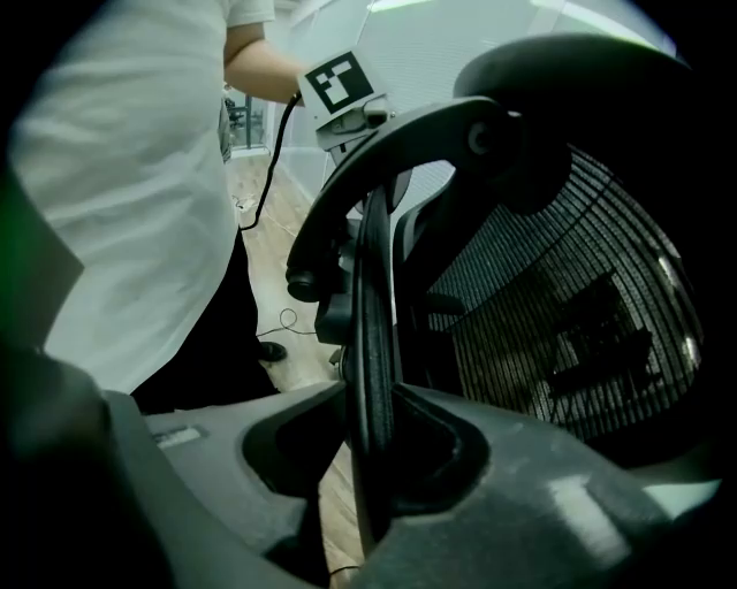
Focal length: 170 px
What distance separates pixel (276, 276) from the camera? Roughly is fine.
Approx. 1.4 metres.

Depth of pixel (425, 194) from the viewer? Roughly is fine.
Approx. 0.9 metres.

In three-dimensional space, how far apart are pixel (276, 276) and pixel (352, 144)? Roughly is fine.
Approx. 1.4 metres.

